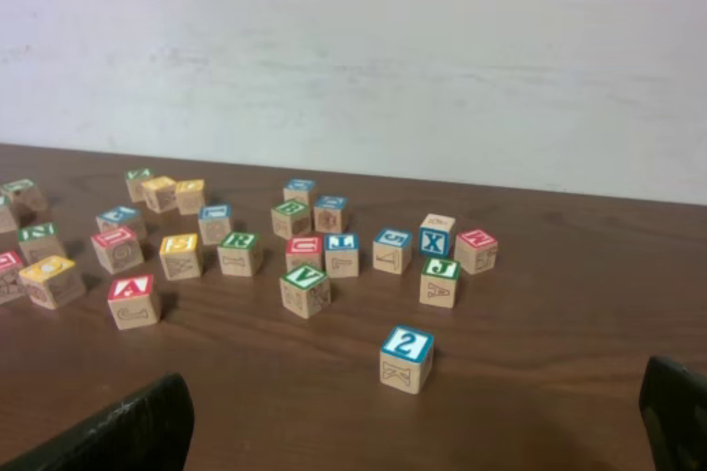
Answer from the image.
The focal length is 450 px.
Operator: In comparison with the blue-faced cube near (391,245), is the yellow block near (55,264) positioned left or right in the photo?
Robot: left
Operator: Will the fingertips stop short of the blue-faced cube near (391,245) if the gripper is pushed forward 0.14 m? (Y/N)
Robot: Y.
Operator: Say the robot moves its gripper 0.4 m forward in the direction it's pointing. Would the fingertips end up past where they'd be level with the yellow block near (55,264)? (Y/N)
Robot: Y.
